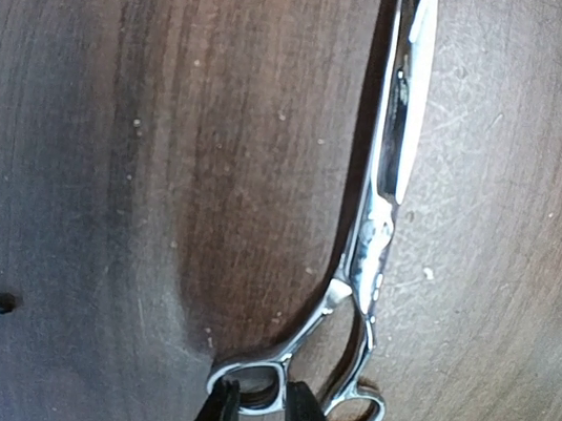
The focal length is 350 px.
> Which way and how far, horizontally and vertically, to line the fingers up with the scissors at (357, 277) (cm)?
right by 2.7 and up by 3.0
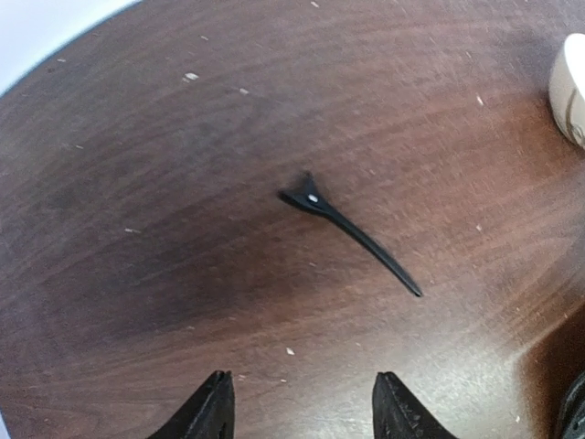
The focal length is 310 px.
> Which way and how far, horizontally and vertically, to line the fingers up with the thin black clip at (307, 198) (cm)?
right by 0.2 and up by 2.2
